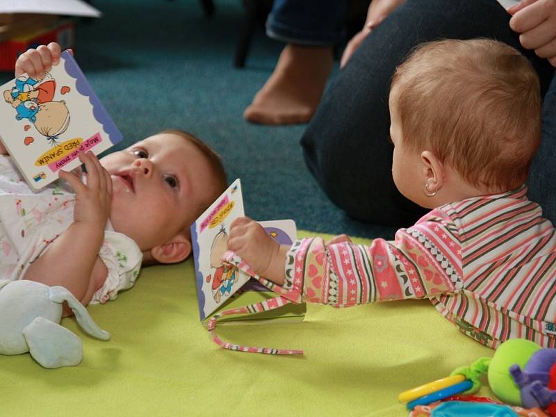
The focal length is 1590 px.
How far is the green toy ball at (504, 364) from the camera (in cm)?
160.7
